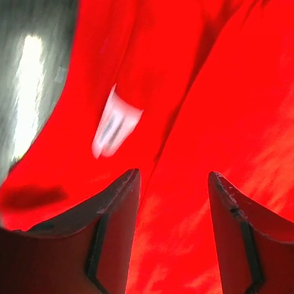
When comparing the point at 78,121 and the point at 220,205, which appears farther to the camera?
the point at 78,121

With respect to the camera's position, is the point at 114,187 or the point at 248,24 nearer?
the point at 114,187

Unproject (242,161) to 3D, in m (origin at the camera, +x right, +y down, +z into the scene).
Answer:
(0.067, 0.010, 0.188)

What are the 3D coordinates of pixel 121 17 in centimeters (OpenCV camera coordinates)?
(-1.3, -6.4, 13.8)

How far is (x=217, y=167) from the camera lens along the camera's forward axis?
18.6cm

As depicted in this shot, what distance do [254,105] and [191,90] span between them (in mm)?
44

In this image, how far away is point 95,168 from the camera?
6.80 inches

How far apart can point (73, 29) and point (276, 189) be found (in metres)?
0.175

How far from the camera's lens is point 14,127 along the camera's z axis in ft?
0.509

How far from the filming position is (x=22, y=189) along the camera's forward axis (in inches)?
6.49

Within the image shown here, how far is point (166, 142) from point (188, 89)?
3.5 cm

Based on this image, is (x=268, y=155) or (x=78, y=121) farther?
(x=268, y=155)

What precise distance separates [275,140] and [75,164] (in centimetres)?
13.2

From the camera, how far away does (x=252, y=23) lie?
14.8cm

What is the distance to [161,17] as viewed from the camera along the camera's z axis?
14.0 cm

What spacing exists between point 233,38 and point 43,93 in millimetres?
107

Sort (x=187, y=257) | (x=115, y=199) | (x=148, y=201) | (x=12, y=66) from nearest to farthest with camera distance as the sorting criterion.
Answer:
(x=115, y=199) → (x=12, y=66) → (x=148, y=201) → (x=187, y=257)

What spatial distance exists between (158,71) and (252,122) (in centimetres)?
7.2

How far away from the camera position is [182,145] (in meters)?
0.174

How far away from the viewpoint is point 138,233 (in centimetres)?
20.1

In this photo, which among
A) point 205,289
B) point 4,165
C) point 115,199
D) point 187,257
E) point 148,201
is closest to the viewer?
point 115,199

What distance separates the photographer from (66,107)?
152 millimetres

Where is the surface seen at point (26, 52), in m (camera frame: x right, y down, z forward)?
(-0.058, -0.046, 0.139)
